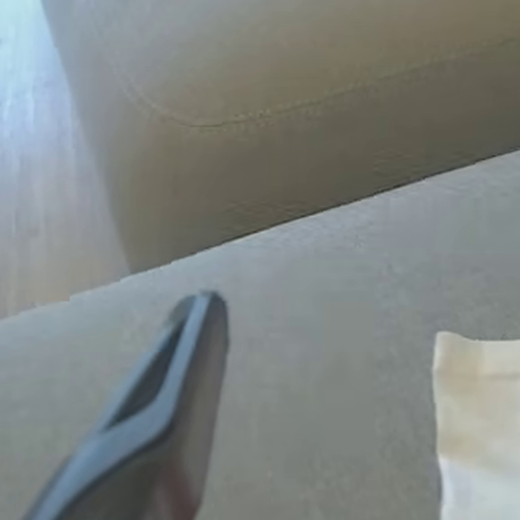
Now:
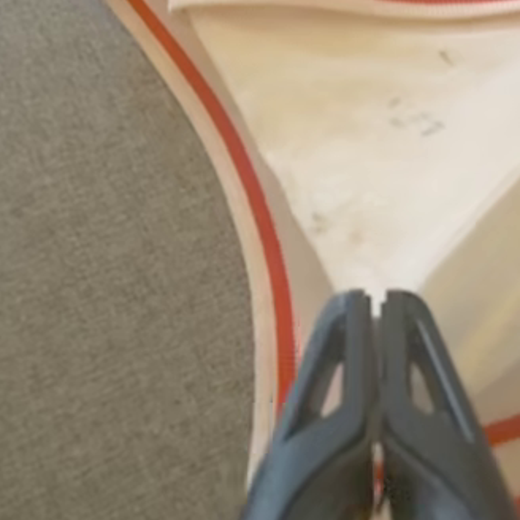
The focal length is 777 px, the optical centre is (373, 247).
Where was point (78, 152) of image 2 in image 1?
out of view
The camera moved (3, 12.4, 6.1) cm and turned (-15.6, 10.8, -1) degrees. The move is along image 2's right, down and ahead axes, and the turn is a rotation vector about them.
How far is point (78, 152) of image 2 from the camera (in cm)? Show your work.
Match in image 1: out of view, so can't triangulate
Depth ≈ 16.4 cm
